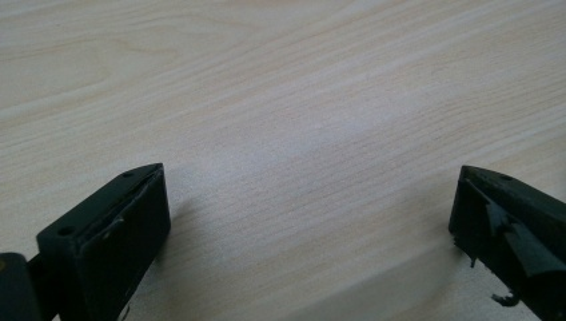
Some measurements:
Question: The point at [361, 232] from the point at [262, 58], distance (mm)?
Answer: 85 mm

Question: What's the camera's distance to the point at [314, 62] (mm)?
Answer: 129 mm

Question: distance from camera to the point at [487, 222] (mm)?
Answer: 71 mm

